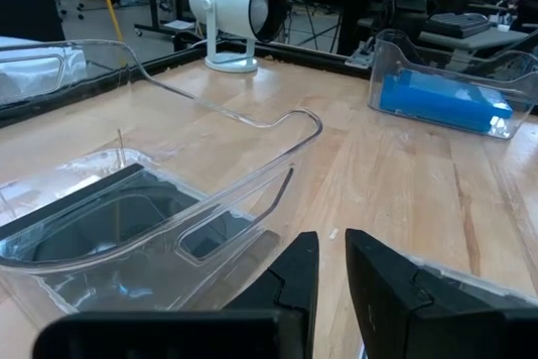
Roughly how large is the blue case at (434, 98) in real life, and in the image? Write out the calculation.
Real size ≈ 20.0 cm
Endpoints: (383, 86), (509, 116)
Size in the image = √((509 - 383)² + (116 - 86)²) = 130 px
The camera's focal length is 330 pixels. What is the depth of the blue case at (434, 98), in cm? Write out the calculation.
Depth = focal length × real size / size in the image = 330 × 20.0 / 130 = 50.8 cm
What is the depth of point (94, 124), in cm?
39.9
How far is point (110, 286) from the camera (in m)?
0.215
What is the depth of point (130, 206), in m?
0.285
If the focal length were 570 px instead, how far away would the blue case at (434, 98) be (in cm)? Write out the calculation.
Depth = focal length × real size / size in the image = 570 × 20.0 / 130 = 87.7 cm
